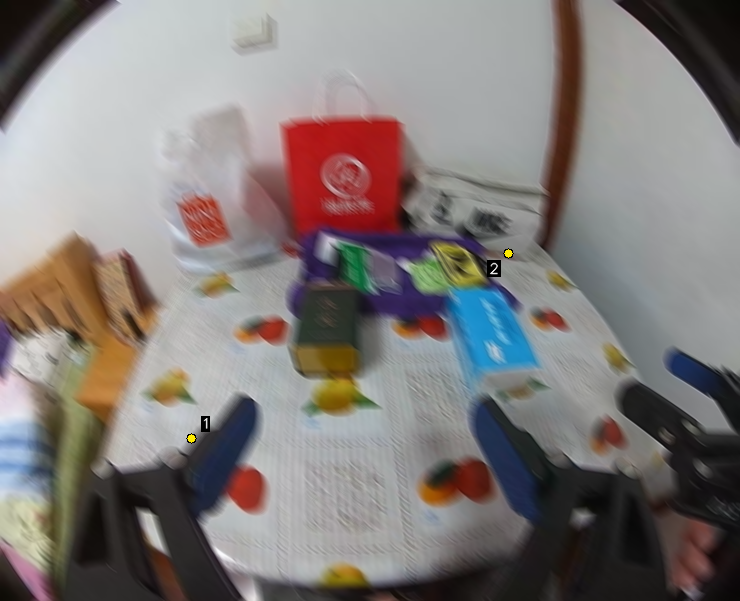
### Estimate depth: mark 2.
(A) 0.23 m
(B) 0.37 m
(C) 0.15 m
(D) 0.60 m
D

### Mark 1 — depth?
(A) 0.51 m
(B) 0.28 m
B

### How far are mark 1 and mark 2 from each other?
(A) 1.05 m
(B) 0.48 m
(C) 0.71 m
C

